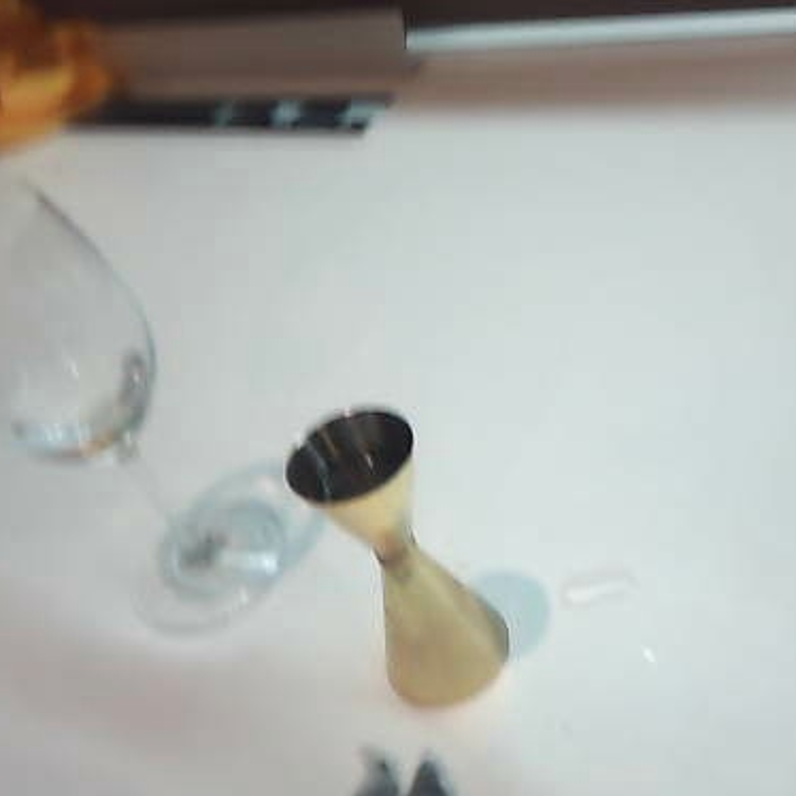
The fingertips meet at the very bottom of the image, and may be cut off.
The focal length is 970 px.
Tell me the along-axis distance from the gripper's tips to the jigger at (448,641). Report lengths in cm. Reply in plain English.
Looking down the gripper's axis, the fingertips are behind the jigger at (448,641) by 20.2 centimeters.
